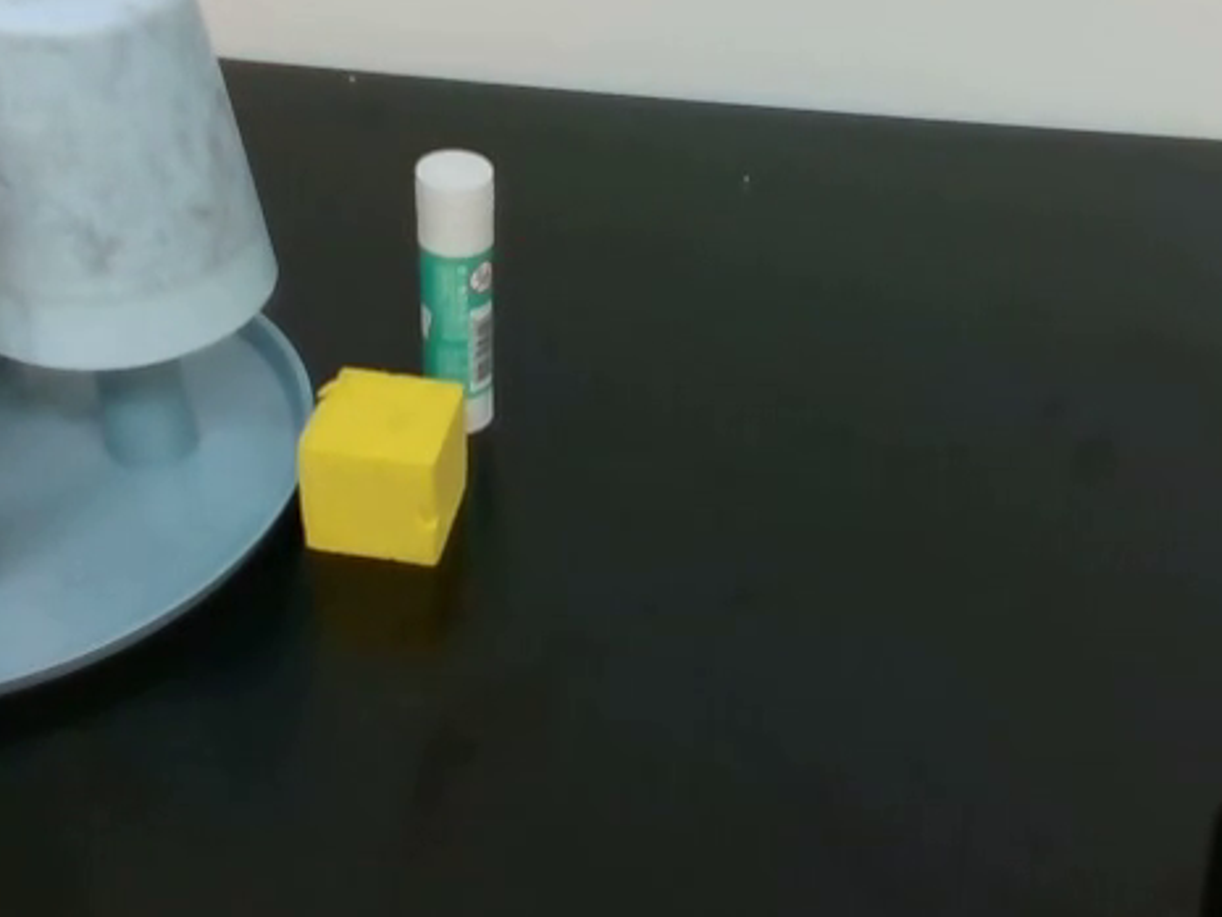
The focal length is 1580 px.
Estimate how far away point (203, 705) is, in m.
0.318
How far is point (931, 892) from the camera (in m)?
0.300
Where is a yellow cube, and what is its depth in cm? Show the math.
Pixel: (382, 458)
Edge pixels: (370, 555), (394, 378)
Apparent span = √((394 - 370)² + (555 - 378)²) = 179 px
True span ≈ 4.0 cm
Depth = focal length × true span / apparent span = 1580 × 4.0 / 179 = 35.3 cm
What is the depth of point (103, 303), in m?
0.318
